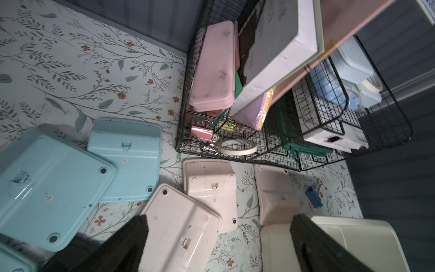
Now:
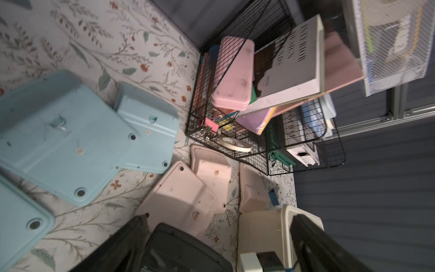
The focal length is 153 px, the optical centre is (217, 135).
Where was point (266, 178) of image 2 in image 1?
[298, 174]
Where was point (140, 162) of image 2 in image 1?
[120, 193]
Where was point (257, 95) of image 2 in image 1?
[242, 83]
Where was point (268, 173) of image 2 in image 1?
[300, 168]
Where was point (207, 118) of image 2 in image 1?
[194, 127]
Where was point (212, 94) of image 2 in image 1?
[189, 100]
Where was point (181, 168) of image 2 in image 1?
[165, 192]
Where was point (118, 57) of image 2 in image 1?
[93, 94]
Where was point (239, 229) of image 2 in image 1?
[262, 247]
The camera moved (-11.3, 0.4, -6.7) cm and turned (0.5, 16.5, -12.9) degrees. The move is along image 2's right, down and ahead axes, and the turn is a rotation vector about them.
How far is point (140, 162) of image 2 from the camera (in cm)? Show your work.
Same point in image 1: (120, 193)
Lens distortion: small
With the camera's turn undone = (120, 193) rotated by (-0.5, -16.5, 12.9) degrees = (26, 176)
Shift in x = 26 - 140 = -114 px
Pixels from centre = 26 - 217 = -191 px
Depth = (focal length * move right - pixels from centre * move ahead) / shift = (153 * (-11.3) - (-191) * (-6.7)) / (-114) = (-1728.9 - 1279.7) / (-114) = -3008.6 / (-114) = 26.4 cm
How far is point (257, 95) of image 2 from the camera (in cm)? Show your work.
Same point in image 1: (242, 83)
Lens distortion: small
With the camera's turn undone = (242, 83) rotated by (-0.5, -16.5, 12.9) degrees = (209, 87)
Shift in x = 209 - 257 = -48 px
Pixels from centre = 209 - 217 = -8 px
Depth = (focal length * move right - pixels from centre * move ahead) / shift = (153 * (-11.3) - (-8) * (-6.7)) / (-48) = (-1728.9 - 53.6) / (-48) = -1782.5 / (-48) = 37.1 cm
